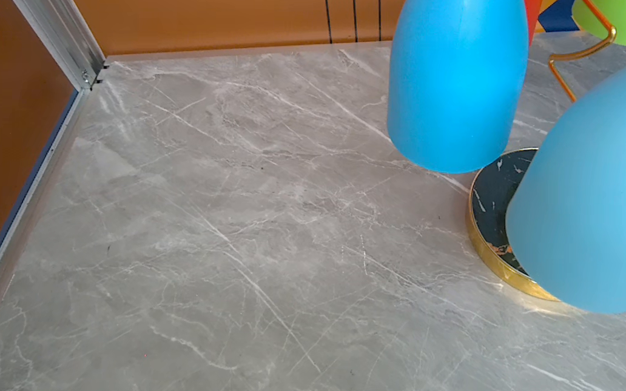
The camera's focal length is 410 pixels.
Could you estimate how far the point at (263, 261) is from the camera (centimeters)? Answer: 38.9
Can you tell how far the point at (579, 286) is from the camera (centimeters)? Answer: 16.6
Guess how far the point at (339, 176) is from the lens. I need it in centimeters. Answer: 43.7
